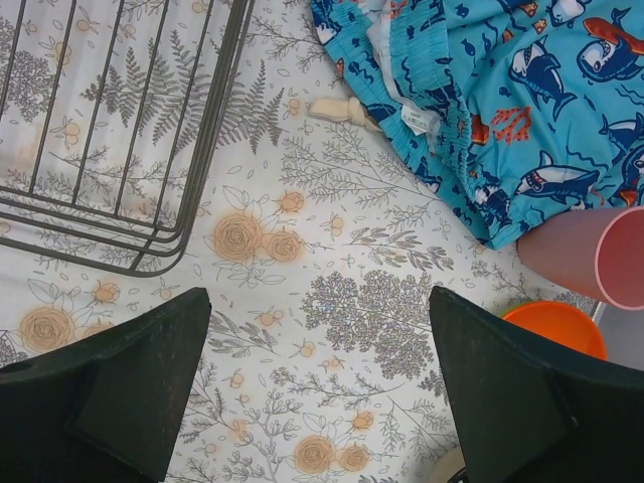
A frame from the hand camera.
Input: Which half of the frame is the better place to drop a tool that must not touch the pink cup, right or left?
Output: Left.
Input: To slide the pink cup toward the centre of the photo, which side of it should you push on, right or left?
Output: Right.
Input: For a person standing where the camera is and facing the same way, which hand, right or left, is nearer to the orange plate at (553, 327)?
Output: Right.
